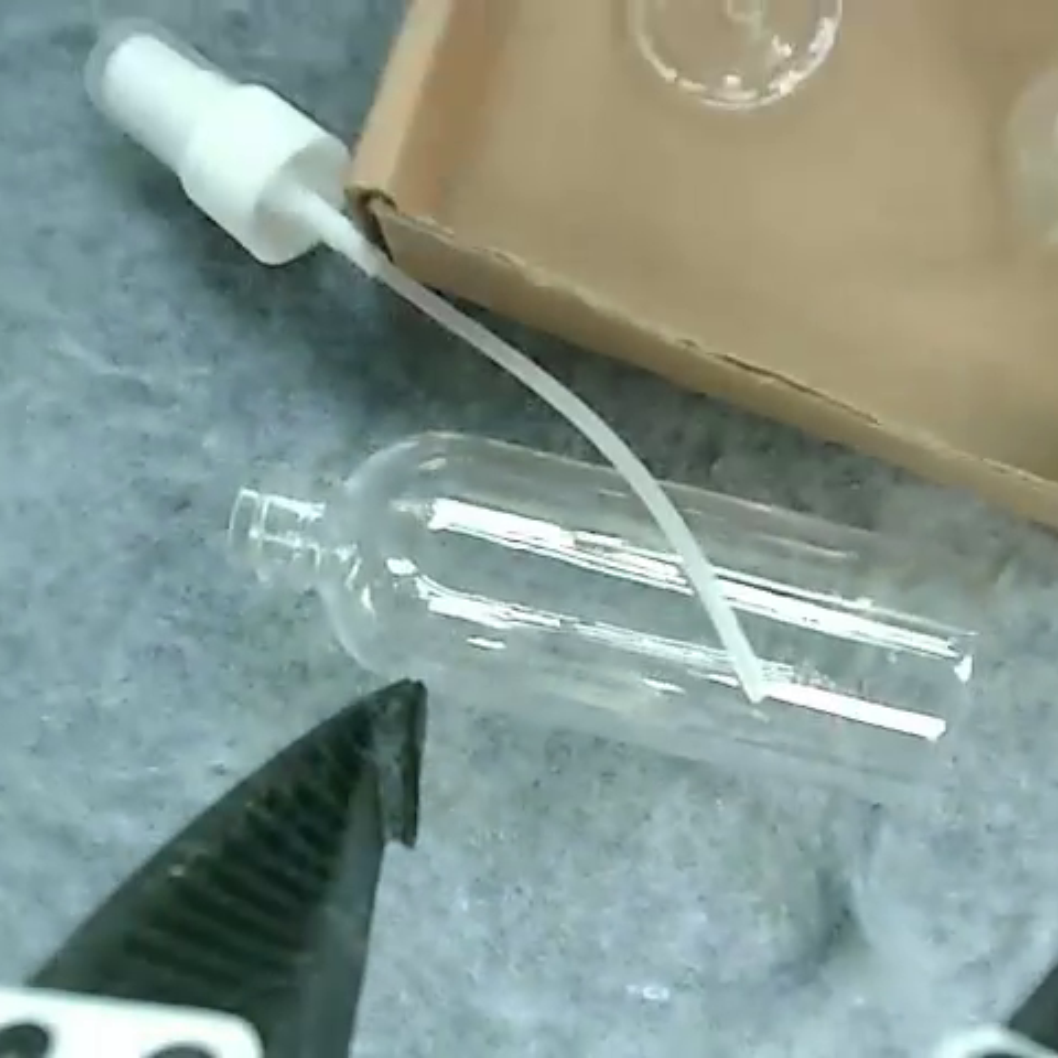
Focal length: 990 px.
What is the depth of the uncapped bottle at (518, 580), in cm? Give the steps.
Real size ~ 13.5 cm
Edge pixels: (233, 511), (965, 689)
Size in the image = sqrt((965 - 233)**2 + (689 - 511)**2) = 753 px
Distance from the camera = focal length * real size / size in the image = 990 * 13.5 / 753 = 17.7 cm
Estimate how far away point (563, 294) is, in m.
0.138
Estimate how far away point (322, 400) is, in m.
0.176
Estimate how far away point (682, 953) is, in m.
0.180
